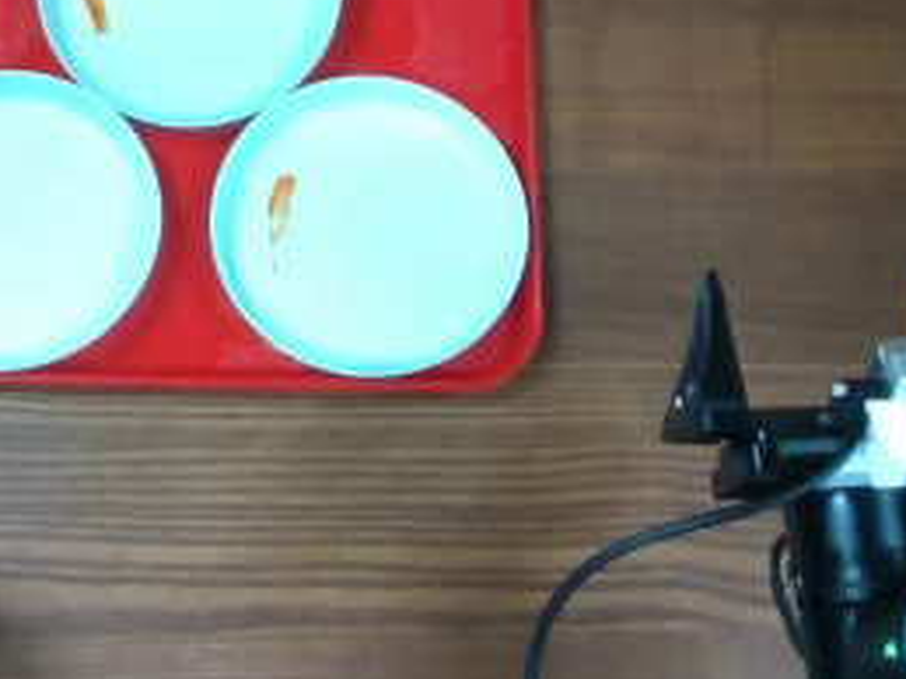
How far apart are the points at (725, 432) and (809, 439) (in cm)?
3.7
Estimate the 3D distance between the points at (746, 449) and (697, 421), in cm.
2.4
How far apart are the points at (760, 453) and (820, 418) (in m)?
0.030
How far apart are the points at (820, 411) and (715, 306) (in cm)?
6.7
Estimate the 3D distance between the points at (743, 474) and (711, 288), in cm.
8.8
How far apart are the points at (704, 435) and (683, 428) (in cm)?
1.0
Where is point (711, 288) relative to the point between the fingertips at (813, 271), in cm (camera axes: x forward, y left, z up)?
-1.4, 5.2, -0.8
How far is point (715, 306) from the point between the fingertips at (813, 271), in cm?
5.8
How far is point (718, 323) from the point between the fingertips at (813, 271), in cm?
6.4
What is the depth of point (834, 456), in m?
0.680
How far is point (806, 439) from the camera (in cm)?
68.1
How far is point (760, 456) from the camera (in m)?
0.681
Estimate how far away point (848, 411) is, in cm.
68.5
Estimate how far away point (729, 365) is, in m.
0.700
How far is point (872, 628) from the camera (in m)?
0.621
